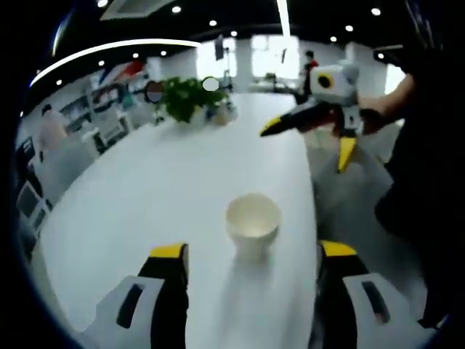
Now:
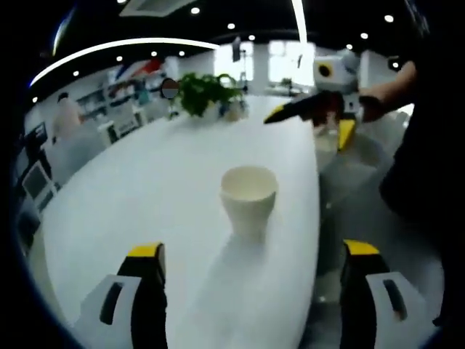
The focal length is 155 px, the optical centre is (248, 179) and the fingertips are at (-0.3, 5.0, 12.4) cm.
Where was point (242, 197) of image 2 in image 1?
[247, 230]
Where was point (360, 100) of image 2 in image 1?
[360, 114]
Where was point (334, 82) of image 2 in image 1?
[334, 94]
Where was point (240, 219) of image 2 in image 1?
[246, 247]
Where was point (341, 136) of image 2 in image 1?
[341, 157]
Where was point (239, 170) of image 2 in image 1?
[242, 200]
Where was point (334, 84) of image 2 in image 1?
[334, 96]
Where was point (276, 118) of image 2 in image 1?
[272, 131]
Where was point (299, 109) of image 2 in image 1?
[297, 121]
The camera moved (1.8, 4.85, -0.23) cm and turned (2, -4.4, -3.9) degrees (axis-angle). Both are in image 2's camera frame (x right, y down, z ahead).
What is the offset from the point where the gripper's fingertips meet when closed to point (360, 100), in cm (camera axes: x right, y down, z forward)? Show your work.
In image 1: (360, 114)
Lens distortion: too large to triangulate
Estimated depth ≈ 18.5 cm
Right of the camera ≈ 18.6 cm
Down from the camera ≈ -13.1 cm
From the fingertips = (right, down, depth) − fingertips = (18.6, -13.1, 18.5) − (-0.3, 5.0, 12.4) = (18.9, -18.1, 6.1) cm
Between the fingers? no
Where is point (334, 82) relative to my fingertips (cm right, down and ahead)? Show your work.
In image 1: (334, 94)
Lens distortion: too large to triangulate
Estimated depth ≈ 19.1 cm
Right of the camera ≈ 14.2 cm
Down from the camera ≈ -16.0 cm
From the fingertips = (right, down, depth) − fingertips = (14.2, -16.0, 19.1) − (-0.3, 5.0, 12.4) = (14.5, -21.0, 6.7) cm
Between the fingers? no
